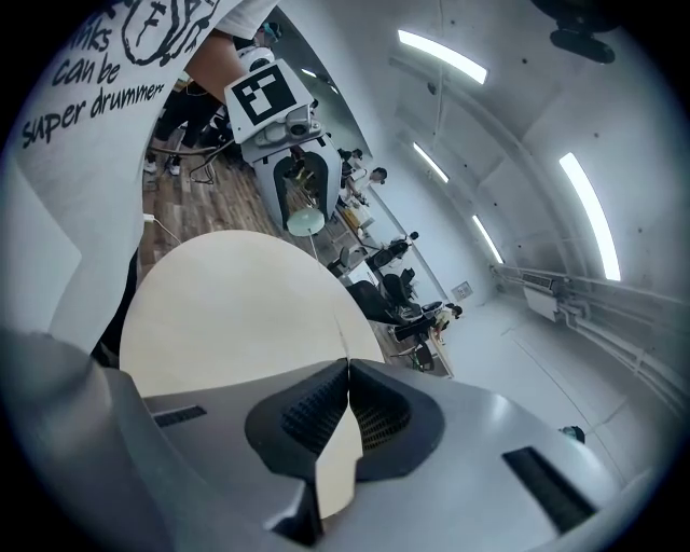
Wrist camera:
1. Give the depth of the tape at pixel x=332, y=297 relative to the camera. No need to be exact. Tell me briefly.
It's roughly 0.8 m from the lens.
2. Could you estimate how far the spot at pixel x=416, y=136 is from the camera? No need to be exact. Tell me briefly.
Estimated at 3.2 m.
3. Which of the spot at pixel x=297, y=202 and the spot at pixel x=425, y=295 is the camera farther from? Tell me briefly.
Probably the spot at pixel x=425, y=295.
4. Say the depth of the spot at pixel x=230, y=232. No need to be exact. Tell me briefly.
Roughly 0.5 m.
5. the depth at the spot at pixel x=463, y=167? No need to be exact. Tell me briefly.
Estimated at 2.8 m.
